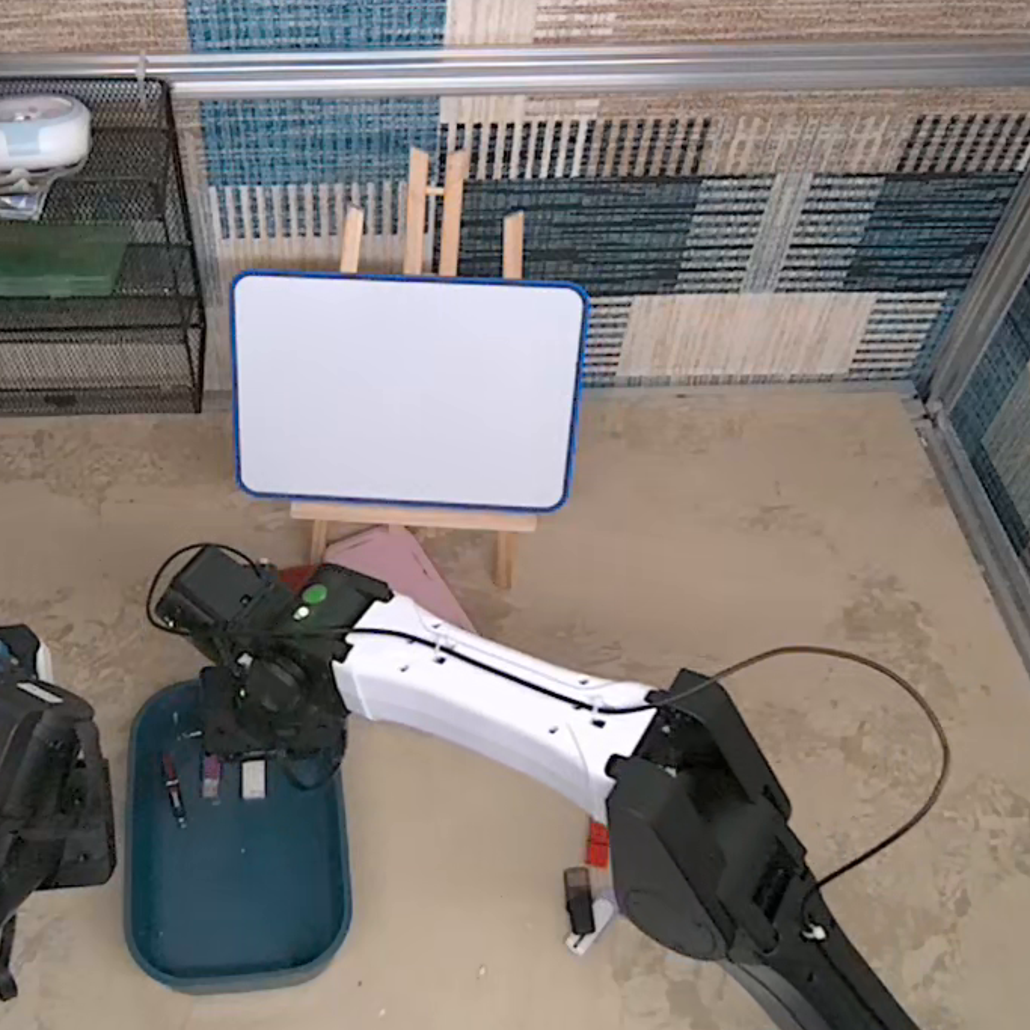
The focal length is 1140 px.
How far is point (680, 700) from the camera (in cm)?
58.0
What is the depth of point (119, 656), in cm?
103.4
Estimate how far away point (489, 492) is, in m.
1.012
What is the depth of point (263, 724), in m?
0.790
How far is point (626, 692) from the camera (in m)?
0.595
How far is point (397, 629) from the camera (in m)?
0.655
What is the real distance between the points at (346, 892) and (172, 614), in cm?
25.0
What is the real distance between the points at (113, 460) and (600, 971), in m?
0.671
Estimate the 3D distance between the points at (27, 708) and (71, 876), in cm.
16.1
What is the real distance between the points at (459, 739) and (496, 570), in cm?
43.9
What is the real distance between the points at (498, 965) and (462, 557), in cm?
38.4
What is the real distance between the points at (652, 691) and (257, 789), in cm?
44.1
